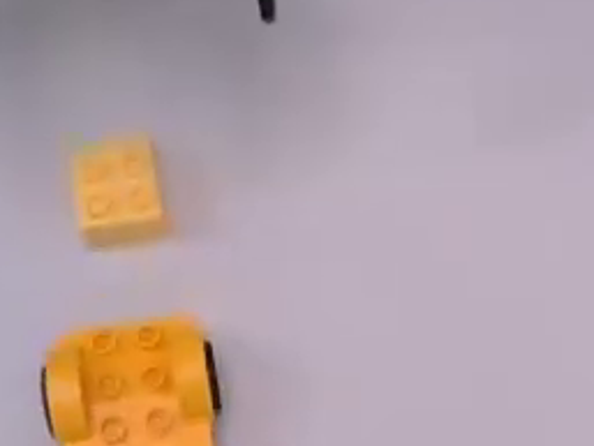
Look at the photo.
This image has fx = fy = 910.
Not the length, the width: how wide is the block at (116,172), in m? 0.033
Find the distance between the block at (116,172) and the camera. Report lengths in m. 0.357
